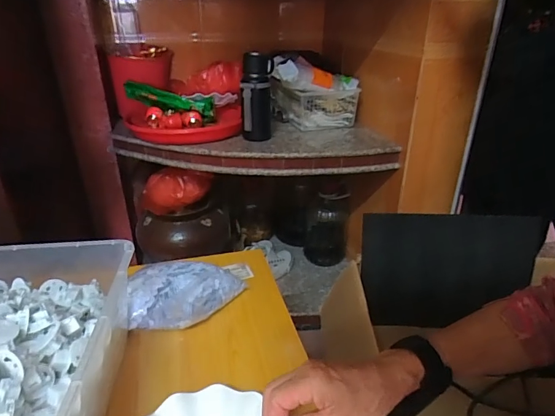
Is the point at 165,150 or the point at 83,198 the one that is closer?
the point at 165,150

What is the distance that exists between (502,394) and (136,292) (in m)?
0.516

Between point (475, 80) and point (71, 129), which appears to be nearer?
point (475, 80)

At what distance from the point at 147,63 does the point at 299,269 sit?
855 millimetres

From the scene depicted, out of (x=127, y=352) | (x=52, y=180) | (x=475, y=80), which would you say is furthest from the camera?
(x=52, y=180)

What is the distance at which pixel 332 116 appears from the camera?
1.173 meters

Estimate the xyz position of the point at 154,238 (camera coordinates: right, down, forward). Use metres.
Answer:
(-0.377, 0.095, 1.211)

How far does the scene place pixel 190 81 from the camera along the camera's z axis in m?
1.276

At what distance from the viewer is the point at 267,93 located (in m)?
1.039

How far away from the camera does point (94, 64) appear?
1123 millimetres

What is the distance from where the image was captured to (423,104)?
0.957 meters

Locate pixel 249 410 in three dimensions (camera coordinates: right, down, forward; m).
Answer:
(-0.031, 0.224, 0.437)

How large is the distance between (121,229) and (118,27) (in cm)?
67.5

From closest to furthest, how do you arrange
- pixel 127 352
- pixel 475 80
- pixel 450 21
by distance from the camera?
pixel 127 352
pixel 450 21
pixel 475 80

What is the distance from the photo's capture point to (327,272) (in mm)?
1443

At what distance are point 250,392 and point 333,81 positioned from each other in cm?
94.3

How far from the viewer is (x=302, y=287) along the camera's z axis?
1361 millimetres

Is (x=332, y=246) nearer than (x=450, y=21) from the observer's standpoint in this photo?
No

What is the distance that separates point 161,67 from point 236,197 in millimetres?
513

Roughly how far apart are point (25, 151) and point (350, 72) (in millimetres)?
1024

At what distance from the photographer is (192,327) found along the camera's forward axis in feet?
1.870

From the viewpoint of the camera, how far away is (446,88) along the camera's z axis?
95.1 cm

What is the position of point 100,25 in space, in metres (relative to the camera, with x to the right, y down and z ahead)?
(-0.552, -0.569, 1.231)
